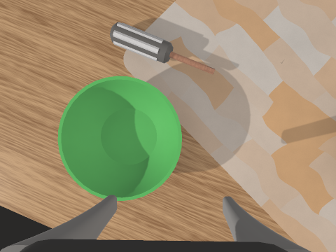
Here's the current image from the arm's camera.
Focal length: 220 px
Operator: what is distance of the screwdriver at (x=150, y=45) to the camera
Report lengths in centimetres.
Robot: 20.7 centimetres
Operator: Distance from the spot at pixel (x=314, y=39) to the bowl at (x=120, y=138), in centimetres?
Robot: 22.4 centimetres
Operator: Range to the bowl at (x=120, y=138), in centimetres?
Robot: 22.9 centimetres
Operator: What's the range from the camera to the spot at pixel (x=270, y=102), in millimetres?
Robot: 220 millimetres
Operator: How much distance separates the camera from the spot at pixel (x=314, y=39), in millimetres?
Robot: 215 millimetres
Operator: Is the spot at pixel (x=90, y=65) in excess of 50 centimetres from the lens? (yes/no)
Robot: No
